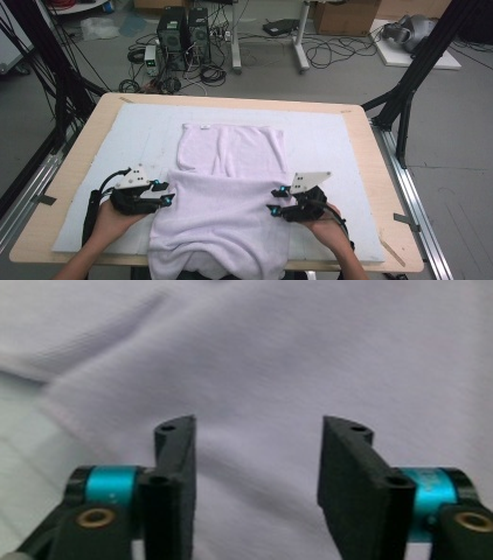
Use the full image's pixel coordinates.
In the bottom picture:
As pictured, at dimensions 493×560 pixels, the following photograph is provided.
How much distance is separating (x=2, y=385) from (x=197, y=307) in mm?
96

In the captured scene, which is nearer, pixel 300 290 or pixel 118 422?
pixel 118 422

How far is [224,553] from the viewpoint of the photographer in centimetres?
14.2

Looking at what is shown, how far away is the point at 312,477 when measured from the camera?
161 mm

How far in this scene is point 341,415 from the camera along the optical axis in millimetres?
179

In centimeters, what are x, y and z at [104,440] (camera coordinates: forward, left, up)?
(16.0, 5.7, -0.8)

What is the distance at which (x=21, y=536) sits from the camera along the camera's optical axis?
5.49 inches

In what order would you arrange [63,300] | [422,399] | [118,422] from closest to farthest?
[118,422] < [422,399] < [63,300]

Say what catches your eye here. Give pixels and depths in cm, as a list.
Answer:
- cloth (386,347): 20.4 cm

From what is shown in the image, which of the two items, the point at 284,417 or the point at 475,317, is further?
the point at 475,317

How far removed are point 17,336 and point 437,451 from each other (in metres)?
0.198

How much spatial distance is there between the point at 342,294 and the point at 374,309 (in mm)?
18

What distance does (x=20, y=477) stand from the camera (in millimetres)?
152

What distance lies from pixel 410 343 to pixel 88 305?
164 millimetres

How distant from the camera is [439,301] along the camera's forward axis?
22.5 centimetres

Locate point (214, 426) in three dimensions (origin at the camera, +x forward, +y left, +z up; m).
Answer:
(0.172, 0.014, -0.003)

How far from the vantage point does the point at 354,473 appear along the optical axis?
0.087m

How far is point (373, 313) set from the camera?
215 millimetres
